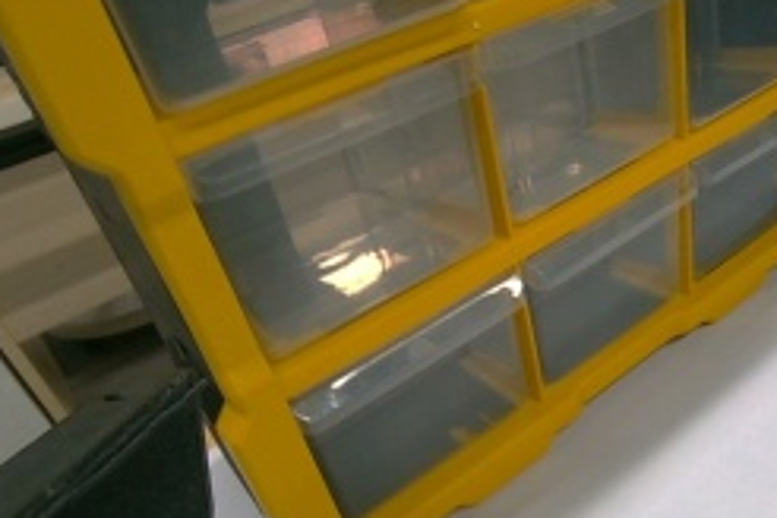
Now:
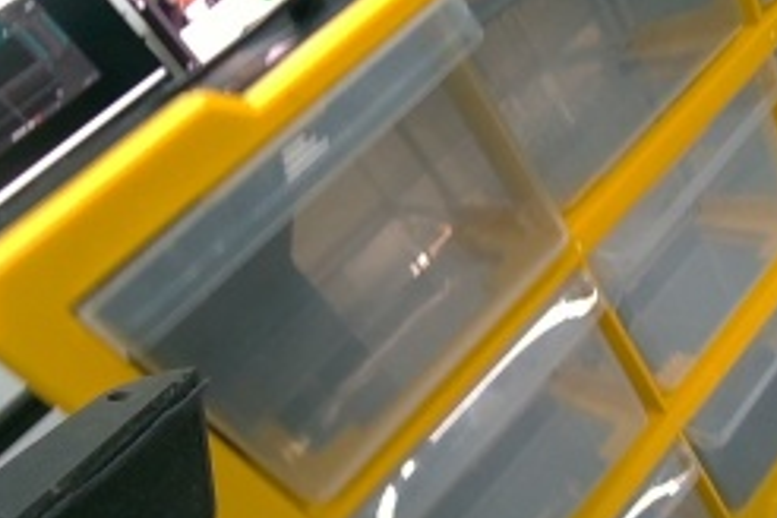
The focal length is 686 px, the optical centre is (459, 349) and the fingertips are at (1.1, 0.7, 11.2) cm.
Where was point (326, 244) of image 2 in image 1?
out of view
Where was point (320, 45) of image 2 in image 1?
out of view
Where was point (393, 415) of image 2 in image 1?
[273, 71]
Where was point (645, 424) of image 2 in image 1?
[490, 241]
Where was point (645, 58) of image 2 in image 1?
out of view
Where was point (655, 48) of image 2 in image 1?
out of view
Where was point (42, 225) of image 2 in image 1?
out of view
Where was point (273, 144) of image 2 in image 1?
out of view
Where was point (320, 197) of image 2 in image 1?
out of view
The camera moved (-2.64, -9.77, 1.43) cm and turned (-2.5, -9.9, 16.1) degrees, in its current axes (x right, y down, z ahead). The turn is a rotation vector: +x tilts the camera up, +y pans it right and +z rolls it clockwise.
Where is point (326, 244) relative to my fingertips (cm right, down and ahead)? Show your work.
Same point in image 1: out of view, so can't triangulate
Depth by eye ≈ 18.1 cm
Right of the camera = (x - centre x) · depth / focal length = (326 - 459) · 18.1 / 686 = -3.5 cm
Down from the camera = (y - centre y) · depth / focal length = (244 - 349) · 18.1 / 686 = -2.8 cm
From the fingertips = (right, down, depth) - fingertips = (-3.5, -2.8, 18.1) - (1.1, 0.7, 11.2) = (-4.6, -3.5, 6.9) cm
Between the fingers? no
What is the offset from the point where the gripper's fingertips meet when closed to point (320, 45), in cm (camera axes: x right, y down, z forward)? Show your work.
Same point in image 1: out of view, so can't triangulate
Depth by eye ≈ 16.4 cm
Right of the camera = (x - centre x) · depth / focal length = (320 - 459) · 16.4 / 686 = -3.3 cm
Down from the camera = (y - centre y) · depth / focal length = (45 - 349) · 16.4 / 686 = -7.3 cm
From the fingertips = (right, down, depth) - fingertips = (-3.3, -7.3, 16.4) - (1.1, 0.7, 11.2) = (-4.4, -8.0, 5.2) cm
Between the fingers? no
